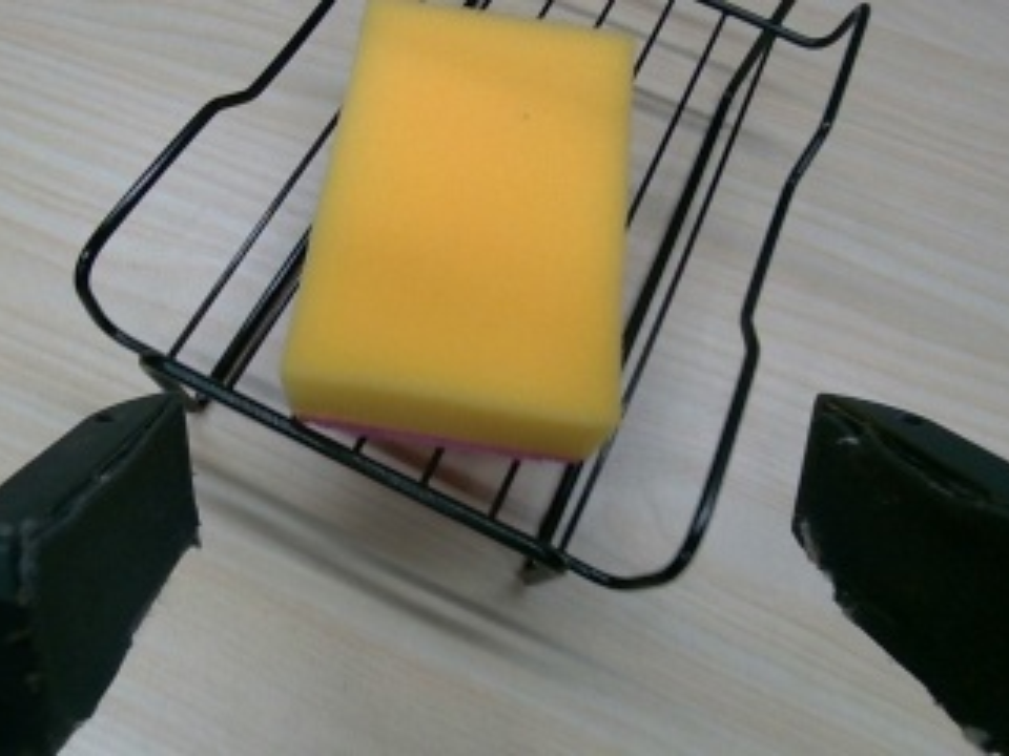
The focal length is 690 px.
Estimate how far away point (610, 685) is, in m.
0.177
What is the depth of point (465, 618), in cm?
18.2
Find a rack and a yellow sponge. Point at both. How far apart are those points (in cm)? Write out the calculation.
Rack: at (714, 42), depth: about 26.5 cm
Yellow sponge: at (452, 348), depth: about 14.0 cm
Offset in the image plane: about 16.4 cm
Depth offset = 26.5 - 14.0 = 12.5 cm
Distance = sqrt(offset in the image plane^2 + depth offset^2) = sqrt(16.4^2 + 12.5^2) = 20.6 cm
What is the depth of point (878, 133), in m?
0.254
